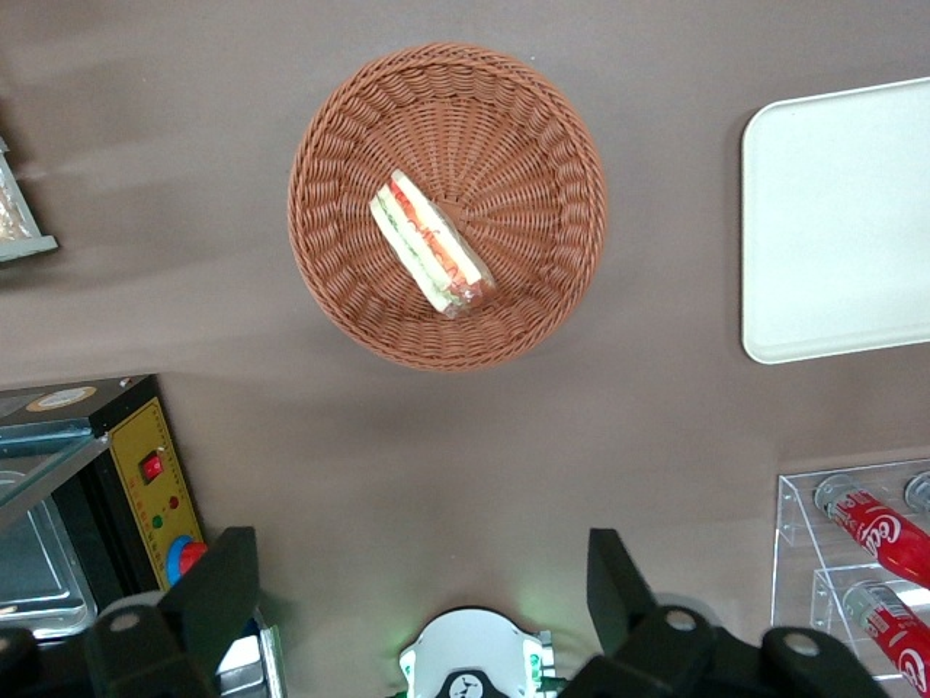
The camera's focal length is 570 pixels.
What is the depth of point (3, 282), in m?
0.586
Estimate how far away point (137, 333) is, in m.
0.604
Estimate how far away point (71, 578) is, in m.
0.561
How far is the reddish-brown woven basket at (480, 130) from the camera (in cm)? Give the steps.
Real size ≈ 28.9 cm
Edges: (447, 44), (447, 370)
Apparent size = 370 - 44 = 326 px
Depth = focal length * real size / apparent size = 570 * 28.9 / 326 = 50.5 cm
